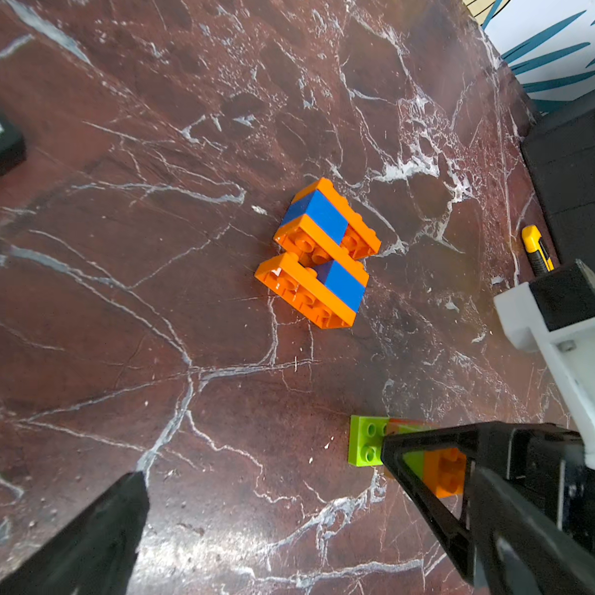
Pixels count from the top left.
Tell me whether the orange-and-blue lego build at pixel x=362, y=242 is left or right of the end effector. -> right
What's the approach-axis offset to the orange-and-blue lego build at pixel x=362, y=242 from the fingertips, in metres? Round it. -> approx. 0.17 metres
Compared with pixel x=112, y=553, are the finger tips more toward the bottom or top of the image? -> top
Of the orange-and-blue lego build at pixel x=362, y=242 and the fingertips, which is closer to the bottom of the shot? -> the fingertips
